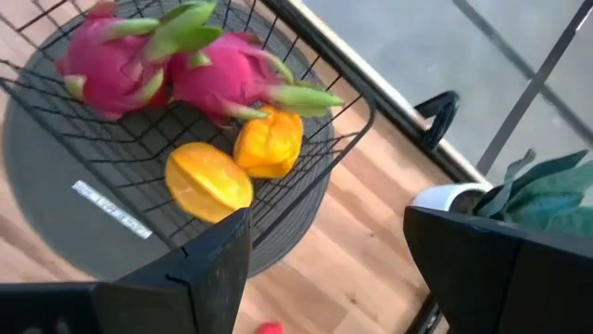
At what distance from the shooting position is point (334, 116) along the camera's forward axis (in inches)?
16.25

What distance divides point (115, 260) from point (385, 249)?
0.34 metres

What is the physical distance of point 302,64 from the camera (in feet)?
1.38

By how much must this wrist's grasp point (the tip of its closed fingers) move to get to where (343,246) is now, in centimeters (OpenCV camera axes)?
(4.5, 8.8, 29.9)

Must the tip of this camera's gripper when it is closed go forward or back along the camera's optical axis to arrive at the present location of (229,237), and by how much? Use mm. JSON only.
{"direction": "back", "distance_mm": 30}

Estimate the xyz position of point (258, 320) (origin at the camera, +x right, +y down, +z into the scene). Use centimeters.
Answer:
(-5.4, 18.8, 36.9)

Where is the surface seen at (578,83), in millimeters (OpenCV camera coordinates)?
(1601, -485, 1728)

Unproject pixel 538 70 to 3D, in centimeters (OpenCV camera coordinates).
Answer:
(131.6, -53.9, 165.8)

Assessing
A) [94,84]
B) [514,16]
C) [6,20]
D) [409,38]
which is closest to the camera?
[94,84]

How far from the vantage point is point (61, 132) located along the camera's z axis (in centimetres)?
33.4

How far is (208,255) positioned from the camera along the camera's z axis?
0.07 m

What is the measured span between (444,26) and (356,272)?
5.067ft

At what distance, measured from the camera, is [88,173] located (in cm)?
33.7

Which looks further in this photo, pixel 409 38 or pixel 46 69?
pixel 409 38

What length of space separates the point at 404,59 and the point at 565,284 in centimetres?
154.4

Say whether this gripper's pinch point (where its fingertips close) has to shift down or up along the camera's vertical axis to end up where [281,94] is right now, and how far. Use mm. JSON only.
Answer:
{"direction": "up", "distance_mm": 94}

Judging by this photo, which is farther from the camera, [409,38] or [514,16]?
[514,16]

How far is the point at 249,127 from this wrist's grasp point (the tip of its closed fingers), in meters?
0.23

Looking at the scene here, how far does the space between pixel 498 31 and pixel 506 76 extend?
25.5 cm

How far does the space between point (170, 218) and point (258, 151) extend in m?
0.14

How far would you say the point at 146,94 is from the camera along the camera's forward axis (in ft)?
0.90

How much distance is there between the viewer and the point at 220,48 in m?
0.29

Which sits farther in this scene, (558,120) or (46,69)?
(558,120)

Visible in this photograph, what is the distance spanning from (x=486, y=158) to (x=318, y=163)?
4.627 ft

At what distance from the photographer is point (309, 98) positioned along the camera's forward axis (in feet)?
1.03

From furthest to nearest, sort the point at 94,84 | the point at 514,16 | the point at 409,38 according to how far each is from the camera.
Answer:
1. the point at 514,16
2. the point at 409,38
3. the point at 94,84

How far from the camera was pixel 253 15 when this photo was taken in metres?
0.41
